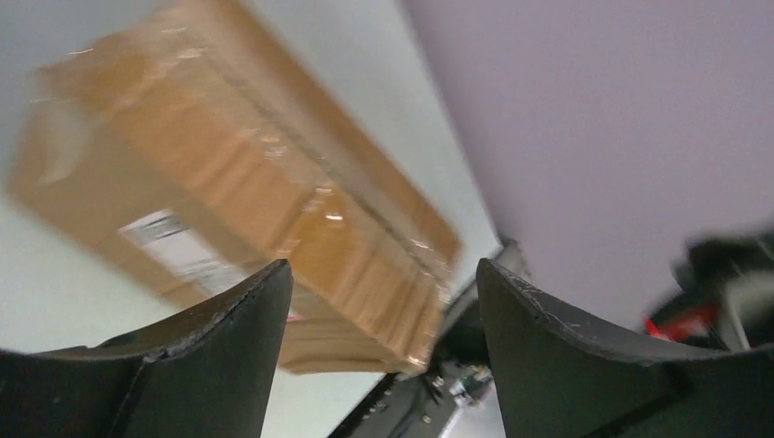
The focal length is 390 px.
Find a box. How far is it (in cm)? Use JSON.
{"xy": [200, 166], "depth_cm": 21.3}
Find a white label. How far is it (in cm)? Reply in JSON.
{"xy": [170, 242], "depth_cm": 26.6}
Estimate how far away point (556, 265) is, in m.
0.840
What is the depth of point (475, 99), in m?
0.799
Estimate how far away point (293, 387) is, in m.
0.444
